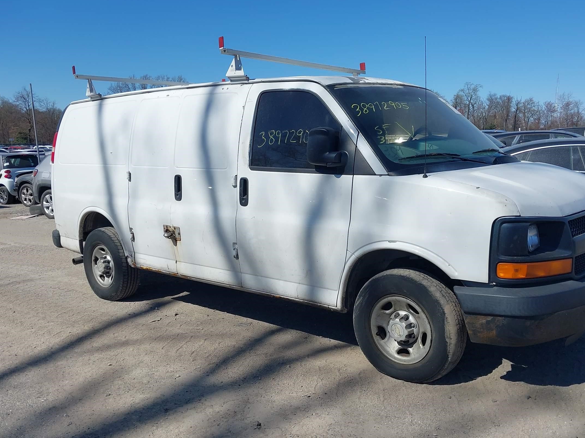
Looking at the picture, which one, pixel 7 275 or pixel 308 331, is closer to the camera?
pixel 308 331

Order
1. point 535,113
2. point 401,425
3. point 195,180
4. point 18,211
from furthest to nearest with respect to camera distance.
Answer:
point 535,113 → point 18,211 → point 195,180 → point 401,425

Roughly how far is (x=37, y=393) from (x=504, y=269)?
3.39 meters

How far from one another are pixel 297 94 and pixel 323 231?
1.16 meters

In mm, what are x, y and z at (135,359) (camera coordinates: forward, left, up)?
(4746, 1305, -1172)

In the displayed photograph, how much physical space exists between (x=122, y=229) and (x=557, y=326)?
4262 millimetres

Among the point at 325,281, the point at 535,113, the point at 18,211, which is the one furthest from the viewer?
the point at 535,113

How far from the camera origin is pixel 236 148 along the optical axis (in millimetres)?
4822

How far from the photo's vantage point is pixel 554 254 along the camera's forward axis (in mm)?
3497

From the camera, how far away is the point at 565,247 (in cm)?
353

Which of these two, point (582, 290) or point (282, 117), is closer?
point (582, 290)

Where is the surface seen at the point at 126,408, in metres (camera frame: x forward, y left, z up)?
(3.90, 1.14, -1.30)

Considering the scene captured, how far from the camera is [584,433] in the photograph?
3.29 metres

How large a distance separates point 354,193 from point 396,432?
1644 mm

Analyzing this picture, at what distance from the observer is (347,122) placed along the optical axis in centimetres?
420

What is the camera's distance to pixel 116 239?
608 centimetres

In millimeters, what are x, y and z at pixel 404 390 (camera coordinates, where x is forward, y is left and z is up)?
(3955, -791, -1213)

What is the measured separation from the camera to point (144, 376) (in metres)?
4.41

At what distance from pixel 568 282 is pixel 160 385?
295cm

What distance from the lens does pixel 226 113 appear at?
4968 millimetres

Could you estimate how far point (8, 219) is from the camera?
1396 centimetres

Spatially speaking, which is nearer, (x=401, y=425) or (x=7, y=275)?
(x=401, y=425)

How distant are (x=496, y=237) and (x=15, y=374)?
3.79 metres
